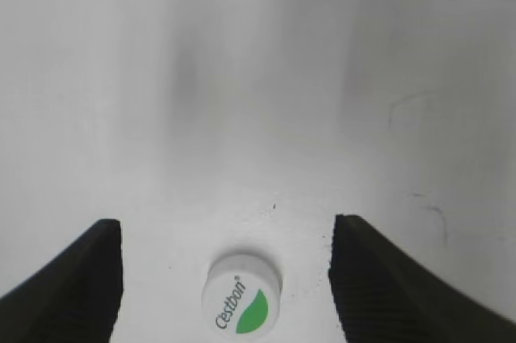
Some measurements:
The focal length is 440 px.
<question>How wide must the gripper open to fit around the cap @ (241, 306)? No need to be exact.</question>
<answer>Approx. 3 centimetres</answer>
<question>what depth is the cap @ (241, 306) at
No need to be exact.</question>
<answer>Approx. 18 centimetres</answer>
